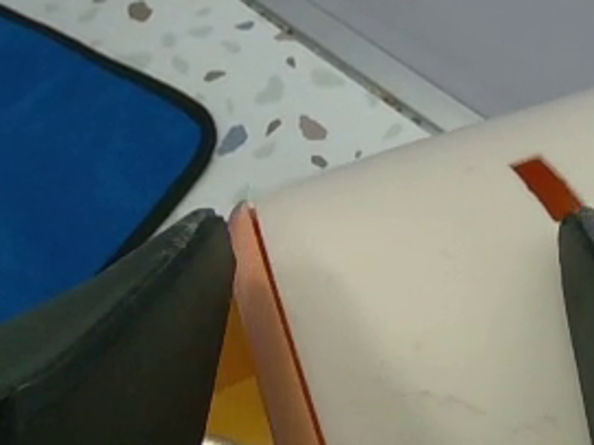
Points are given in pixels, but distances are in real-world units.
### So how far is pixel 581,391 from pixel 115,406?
7 cm

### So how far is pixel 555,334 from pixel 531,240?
2 cm

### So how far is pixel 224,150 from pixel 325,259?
33 cm

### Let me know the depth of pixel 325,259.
15 cm

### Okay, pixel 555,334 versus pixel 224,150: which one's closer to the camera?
pixel 555,334

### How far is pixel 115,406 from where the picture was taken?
10 cm

